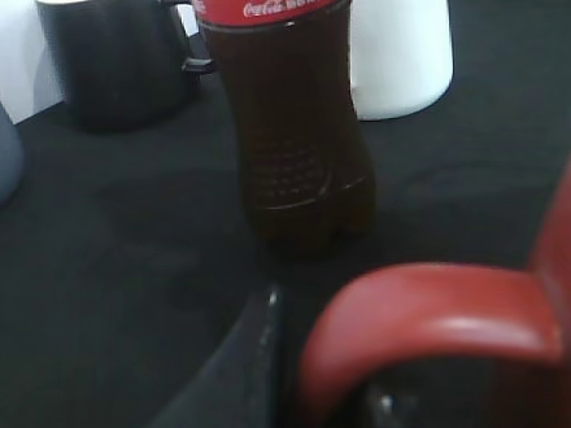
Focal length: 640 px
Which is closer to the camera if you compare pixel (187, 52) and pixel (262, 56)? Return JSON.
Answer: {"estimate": "pixel (262, 56)"}
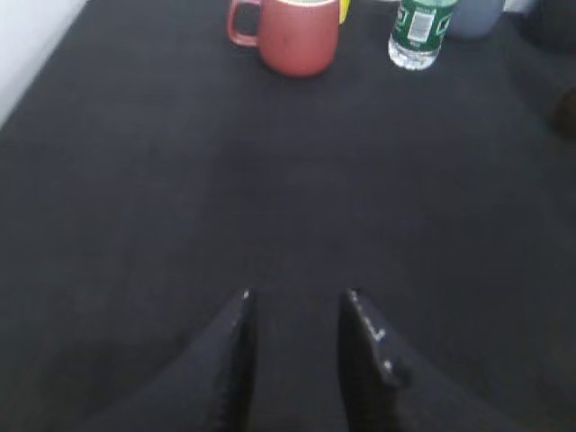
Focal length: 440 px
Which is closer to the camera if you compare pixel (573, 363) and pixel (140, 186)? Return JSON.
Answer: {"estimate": "pixel (573, 363)"}
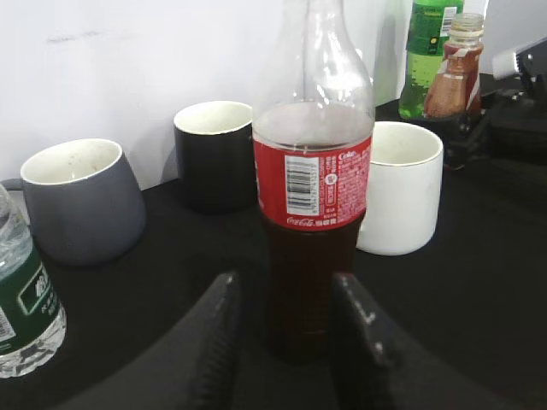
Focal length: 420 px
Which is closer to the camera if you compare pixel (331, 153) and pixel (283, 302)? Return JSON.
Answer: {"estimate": "pixel (331, 153)"}
